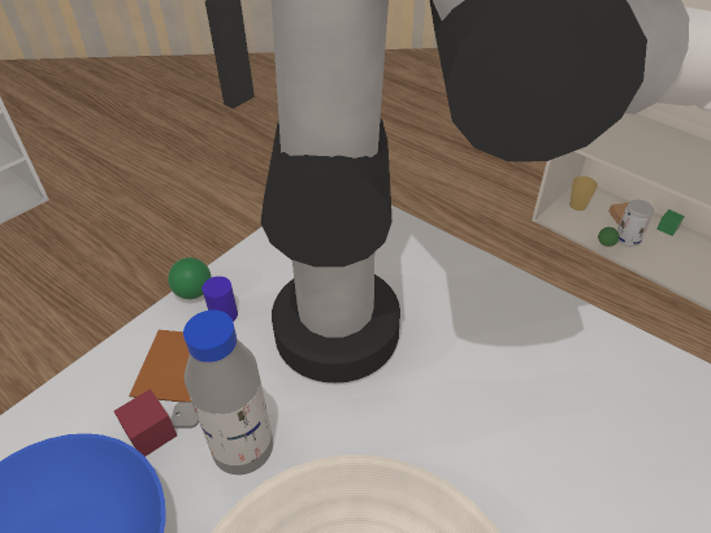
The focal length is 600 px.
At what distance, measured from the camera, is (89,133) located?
2.322m

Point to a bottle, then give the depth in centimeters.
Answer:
[226,394], 37.6 centimeters

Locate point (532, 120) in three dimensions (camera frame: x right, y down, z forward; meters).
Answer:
(0.080, -0.066, 0.272)

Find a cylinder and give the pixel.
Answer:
(220,295)

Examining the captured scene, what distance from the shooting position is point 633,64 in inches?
9.96

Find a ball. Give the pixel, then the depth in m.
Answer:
(189, 277), 0.543 m

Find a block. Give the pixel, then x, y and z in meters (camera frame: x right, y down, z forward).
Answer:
(146,423), at (-0.154, 0.115, 0.445)

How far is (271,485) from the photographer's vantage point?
0.422m

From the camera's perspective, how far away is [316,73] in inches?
12.94

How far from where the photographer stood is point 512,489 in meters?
0.437

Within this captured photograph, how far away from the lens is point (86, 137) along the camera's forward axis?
2.303 meters

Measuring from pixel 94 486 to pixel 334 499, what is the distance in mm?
173

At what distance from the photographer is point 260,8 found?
8.644 feet

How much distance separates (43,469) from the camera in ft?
1.415

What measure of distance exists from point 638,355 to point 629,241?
4.658 ft

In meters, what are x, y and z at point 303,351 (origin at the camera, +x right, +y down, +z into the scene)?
(-0.042, 0.068, 0.484)

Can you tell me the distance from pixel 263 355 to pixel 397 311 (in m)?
0.122

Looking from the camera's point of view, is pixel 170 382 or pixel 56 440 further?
pixel 170 382

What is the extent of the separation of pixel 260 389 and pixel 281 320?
10.6 centimetres
